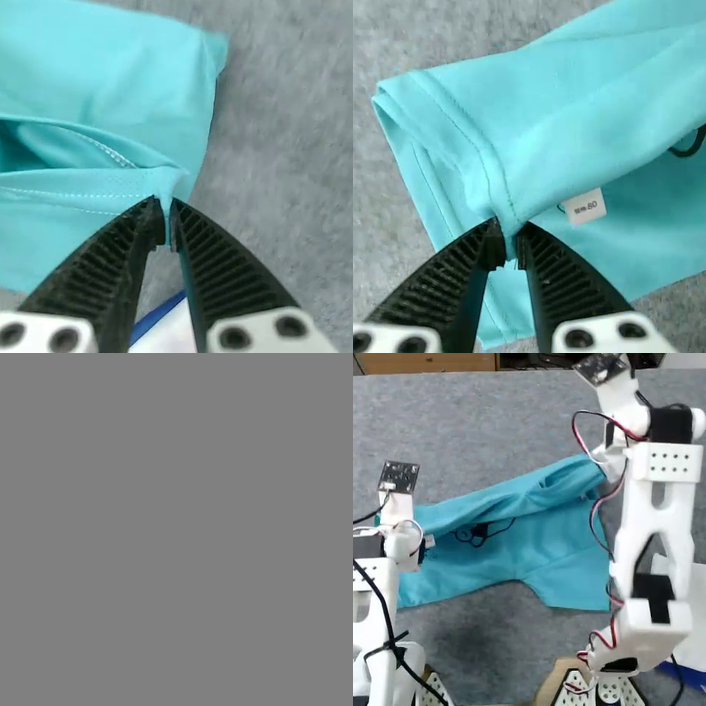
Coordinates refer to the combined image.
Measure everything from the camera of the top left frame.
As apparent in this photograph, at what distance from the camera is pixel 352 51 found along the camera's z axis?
280 mm

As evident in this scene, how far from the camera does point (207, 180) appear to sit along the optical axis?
283 millimetres

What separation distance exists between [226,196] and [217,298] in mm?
202

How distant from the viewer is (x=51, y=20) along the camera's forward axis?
240 millimetres

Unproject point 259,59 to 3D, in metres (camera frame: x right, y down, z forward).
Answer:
(0.064, -0.091, 0.270)

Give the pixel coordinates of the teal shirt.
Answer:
(72, 121)

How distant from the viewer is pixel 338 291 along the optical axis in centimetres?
32.3

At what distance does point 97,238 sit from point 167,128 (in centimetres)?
15.1

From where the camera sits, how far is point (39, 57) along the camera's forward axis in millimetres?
243

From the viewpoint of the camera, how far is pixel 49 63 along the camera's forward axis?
0.801 ft

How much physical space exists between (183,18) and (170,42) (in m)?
0.023

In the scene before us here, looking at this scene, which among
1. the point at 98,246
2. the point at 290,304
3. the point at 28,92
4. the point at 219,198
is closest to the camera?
the point at 290,304

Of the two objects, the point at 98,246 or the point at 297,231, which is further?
the point at 297,231

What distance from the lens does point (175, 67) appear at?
0.249 meters

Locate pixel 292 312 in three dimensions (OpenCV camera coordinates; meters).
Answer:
(0.026, 0.030, 0.079)

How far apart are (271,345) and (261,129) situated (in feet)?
0.743

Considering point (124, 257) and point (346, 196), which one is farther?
point (346, 196)

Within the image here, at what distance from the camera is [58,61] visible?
24.5 cm
